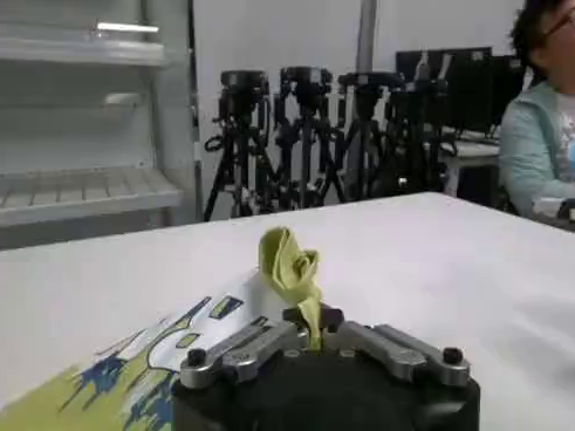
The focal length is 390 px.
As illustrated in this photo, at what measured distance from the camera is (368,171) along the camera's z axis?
4.839ft

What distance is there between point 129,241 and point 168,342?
26.5cm

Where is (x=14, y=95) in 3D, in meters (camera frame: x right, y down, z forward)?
(-0.795, -0.350, 1.125)

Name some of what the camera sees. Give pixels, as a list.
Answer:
- green cloth [291, 268]

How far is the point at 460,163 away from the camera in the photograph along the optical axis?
164.8cm

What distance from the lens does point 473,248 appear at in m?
0.56

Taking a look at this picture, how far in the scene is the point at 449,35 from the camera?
2.18 metres

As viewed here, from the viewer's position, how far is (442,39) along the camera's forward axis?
2.16 metres

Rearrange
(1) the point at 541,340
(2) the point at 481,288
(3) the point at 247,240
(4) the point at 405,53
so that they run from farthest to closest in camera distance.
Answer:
(4) the point at 405,53, (3) the point at 247,240, (2) the point at 481,288, (1) the point at 541,340

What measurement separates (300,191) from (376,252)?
34.09 inches

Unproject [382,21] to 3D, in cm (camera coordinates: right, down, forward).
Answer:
(47.6, -97.0, 193.5)

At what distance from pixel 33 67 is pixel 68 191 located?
0.41m

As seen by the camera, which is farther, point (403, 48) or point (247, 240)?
point (403, 48)

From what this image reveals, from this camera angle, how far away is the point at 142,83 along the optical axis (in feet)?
4.15

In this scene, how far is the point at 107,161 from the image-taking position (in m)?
1.29

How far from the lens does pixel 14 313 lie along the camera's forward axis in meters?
0.38

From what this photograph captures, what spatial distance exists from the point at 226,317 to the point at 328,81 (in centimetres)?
124.7

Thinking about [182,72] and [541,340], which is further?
[182,72]
